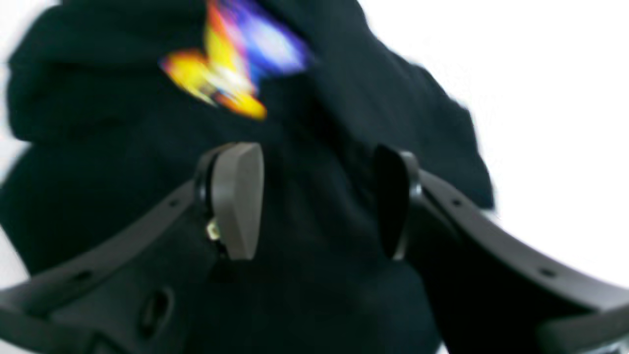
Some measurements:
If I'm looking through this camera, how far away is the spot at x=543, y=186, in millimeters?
Looks like 260 mm.
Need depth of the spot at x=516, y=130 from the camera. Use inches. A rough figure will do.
11 in or so.
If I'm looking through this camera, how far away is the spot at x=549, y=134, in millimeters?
Maybe 270 mm.
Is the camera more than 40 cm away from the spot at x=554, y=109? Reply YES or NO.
NO
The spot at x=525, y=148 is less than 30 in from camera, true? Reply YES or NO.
YES
